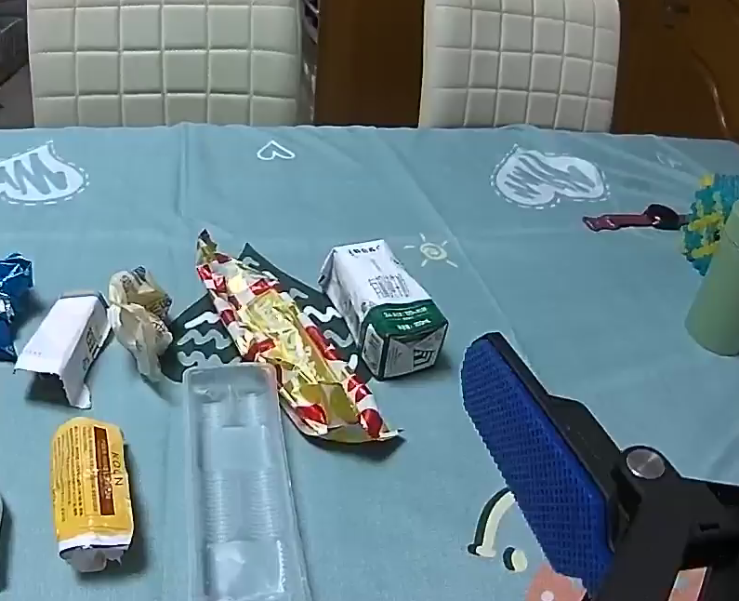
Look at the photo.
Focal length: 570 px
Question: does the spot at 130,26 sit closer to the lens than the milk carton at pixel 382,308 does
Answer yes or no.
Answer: no

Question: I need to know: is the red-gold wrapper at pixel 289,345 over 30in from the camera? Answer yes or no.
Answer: no

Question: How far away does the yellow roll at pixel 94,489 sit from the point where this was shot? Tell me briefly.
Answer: I'd say 9.6in.

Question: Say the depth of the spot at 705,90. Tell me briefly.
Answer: It's about 52.4in away.

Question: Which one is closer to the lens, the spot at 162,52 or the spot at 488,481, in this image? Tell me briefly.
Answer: That would be the spot at 488,481.

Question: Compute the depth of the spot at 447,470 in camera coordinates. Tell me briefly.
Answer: 12.7in or so.

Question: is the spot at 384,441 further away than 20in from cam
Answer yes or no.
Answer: no

